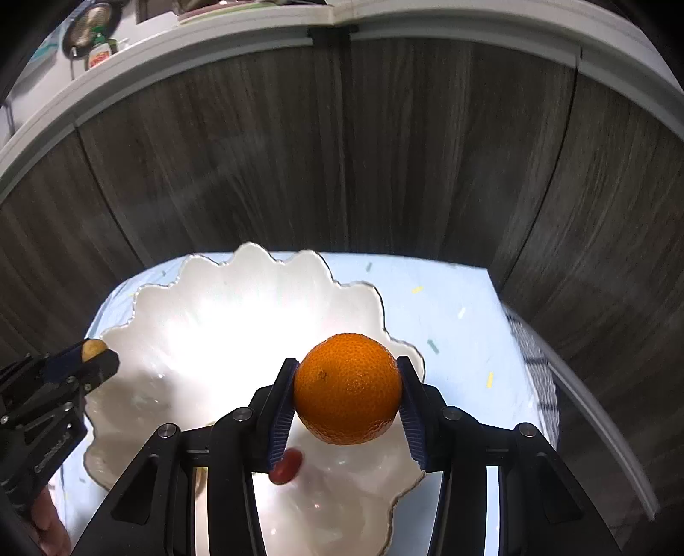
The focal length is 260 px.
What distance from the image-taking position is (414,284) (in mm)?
280

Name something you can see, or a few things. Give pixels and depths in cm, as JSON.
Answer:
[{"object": "orange", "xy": [347, 388], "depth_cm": 8.4}]

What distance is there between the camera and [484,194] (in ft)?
0.866

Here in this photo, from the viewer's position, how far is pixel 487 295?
10.15 inches

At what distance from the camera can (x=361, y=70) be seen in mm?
301

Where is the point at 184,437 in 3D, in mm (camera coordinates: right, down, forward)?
(-51, 45, 63)

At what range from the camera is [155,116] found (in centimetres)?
23.8

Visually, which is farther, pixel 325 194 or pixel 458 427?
pixel 325 194

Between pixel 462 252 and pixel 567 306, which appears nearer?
pixel 567 306

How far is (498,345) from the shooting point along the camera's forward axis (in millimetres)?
220

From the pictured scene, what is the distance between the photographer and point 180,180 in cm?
33.2

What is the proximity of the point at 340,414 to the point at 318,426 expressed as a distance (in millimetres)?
11

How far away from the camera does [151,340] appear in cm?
20.5

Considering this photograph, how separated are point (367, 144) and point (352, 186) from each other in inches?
4.53

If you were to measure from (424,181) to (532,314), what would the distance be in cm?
23.4

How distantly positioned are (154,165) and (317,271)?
1.082 feet

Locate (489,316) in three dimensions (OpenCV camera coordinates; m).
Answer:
(0.147, 0.022, 0.241)

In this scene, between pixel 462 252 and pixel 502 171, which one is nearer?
pixel 502 171
